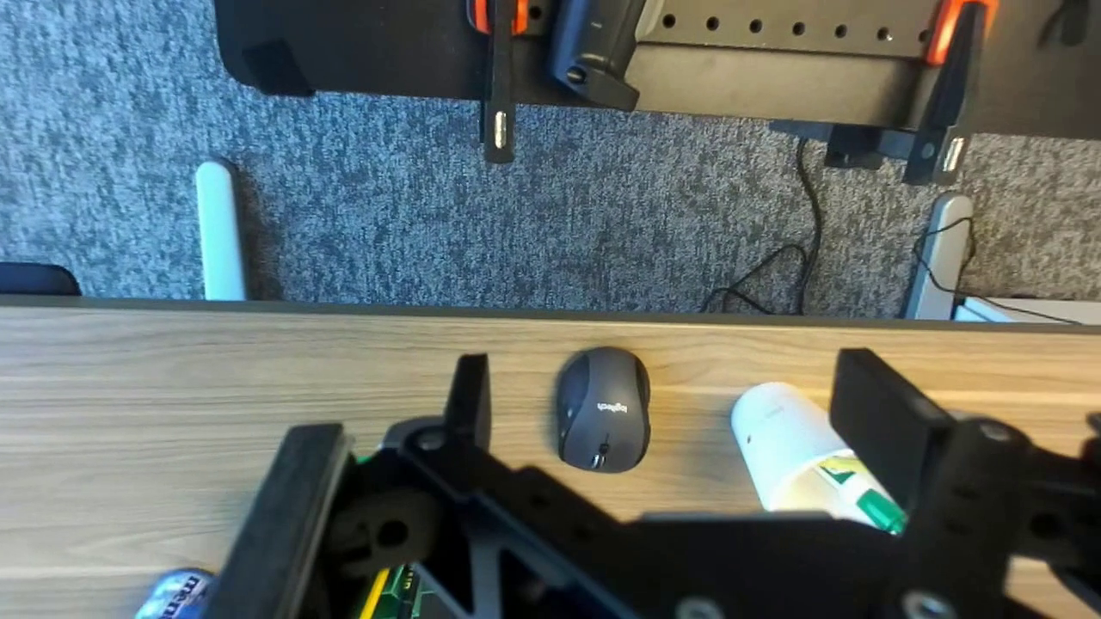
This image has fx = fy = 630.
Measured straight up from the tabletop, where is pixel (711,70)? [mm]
17
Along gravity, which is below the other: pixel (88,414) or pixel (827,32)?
pixel (88,414)
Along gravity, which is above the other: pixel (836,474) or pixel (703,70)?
pixel (836,474)
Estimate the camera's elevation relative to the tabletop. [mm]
409
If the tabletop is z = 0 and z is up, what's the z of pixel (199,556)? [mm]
0
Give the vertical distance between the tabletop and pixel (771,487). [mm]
97
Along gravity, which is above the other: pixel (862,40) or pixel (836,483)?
pixel (836,483)
